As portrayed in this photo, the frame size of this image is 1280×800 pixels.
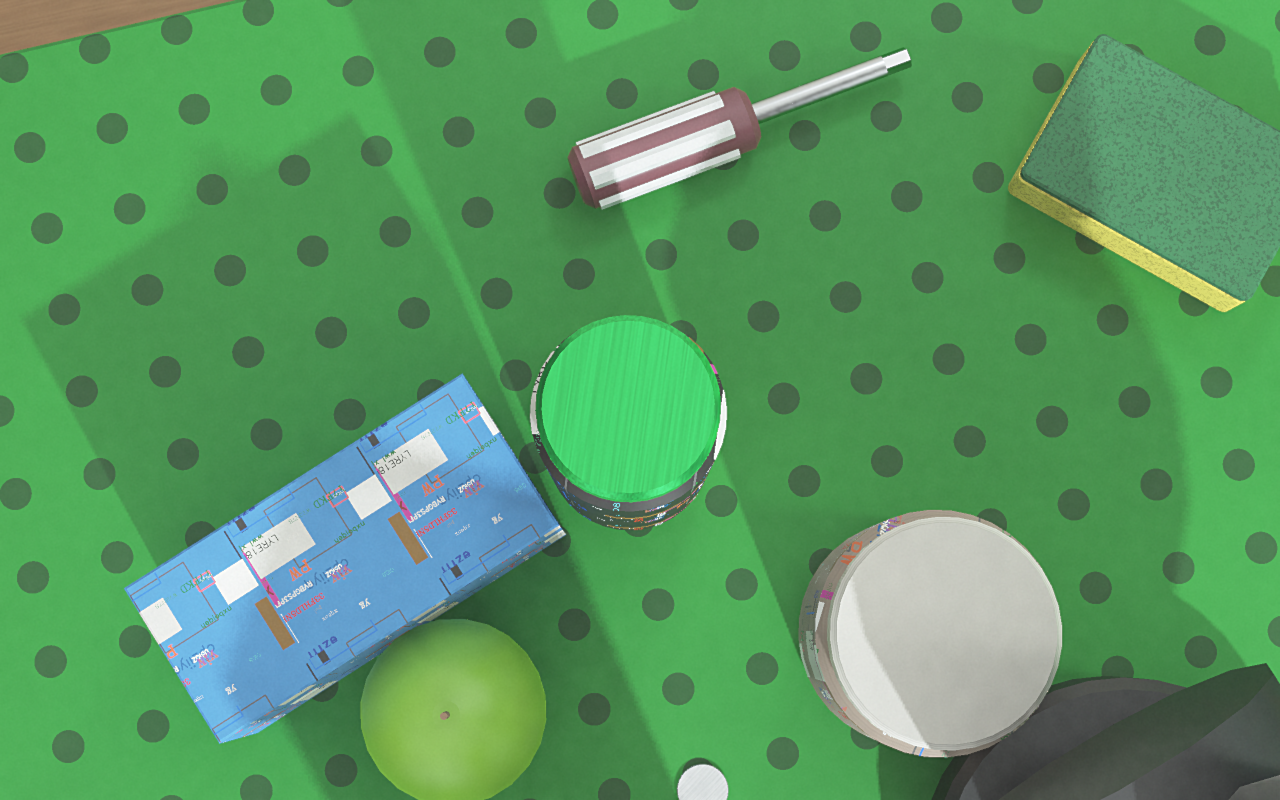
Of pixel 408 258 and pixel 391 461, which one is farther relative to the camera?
pixel 408 258

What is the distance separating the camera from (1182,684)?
78.0 cm

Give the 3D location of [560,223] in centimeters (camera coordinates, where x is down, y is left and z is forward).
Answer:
(-6.6, 3.0, 79.7)

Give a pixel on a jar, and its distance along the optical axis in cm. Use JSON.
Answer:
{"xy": [931, 633], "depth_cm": 68.4}

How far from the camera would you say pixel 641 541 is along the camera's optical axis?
78.5cm

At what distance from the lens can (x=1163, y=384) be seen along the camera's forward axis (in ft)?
2.597

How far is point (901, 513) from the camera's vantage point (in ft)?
2.580

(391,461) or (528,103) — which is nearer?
(391,461)

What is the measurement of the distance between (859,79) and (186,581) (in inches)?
11.95

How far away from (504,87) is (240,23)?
0.338 ft

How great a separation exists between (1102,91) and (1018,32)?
0.051 meters

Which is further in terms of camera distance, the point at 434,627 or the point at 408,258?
the point at 408,258

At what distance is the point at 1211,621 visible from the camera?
2.567 feet

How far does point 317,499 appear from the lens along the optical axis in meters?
0.713

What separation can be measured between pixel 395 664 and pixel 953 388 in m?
0.230

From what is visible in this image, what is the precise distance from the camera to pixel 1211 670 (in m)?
0.780

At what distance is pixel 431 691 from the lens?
720 mm

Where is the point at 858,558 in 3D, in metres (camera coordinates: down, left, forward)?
(0.051, -0.071, 0.688)
